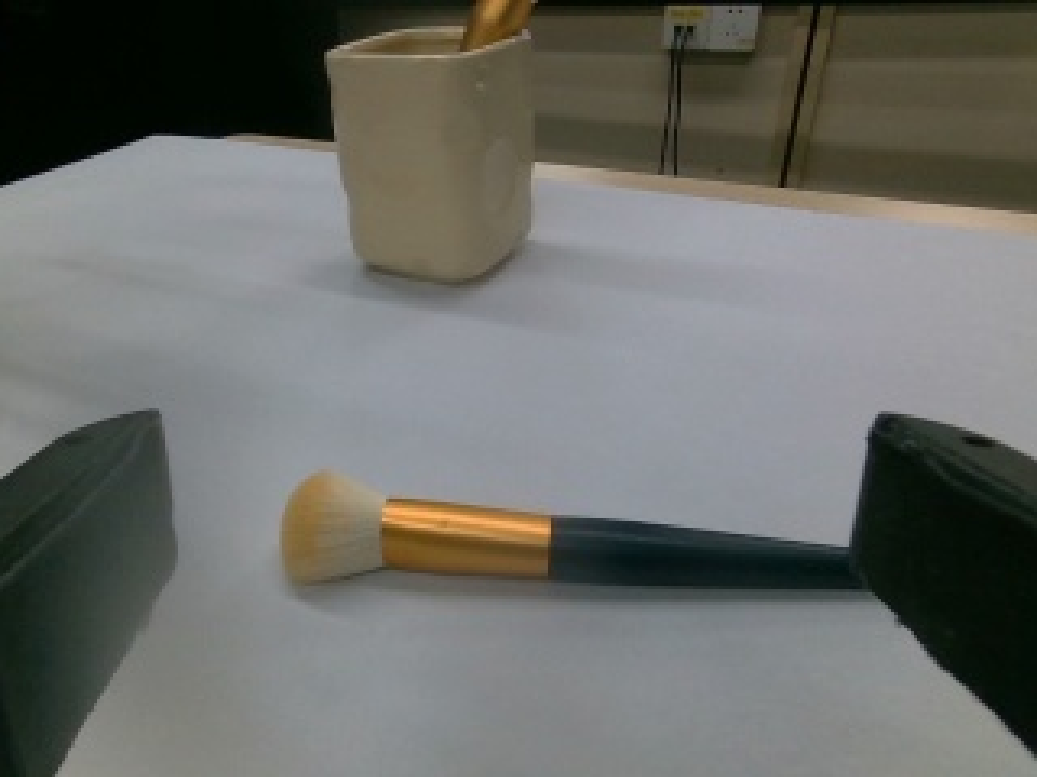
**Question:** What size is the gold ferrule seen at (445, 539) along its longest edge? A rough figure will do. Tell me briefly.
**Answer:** Around 4 cm long.

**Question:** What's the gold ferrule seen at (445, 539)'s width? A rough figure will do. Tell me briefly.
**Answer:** Close to 2 cm.

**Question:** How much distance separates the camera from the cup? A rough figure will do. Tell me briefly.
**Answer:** I'd say 30 cm.

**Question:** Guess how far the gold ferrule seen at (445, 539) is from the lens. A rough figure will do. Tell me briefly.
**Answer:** Approximately 19 cm.

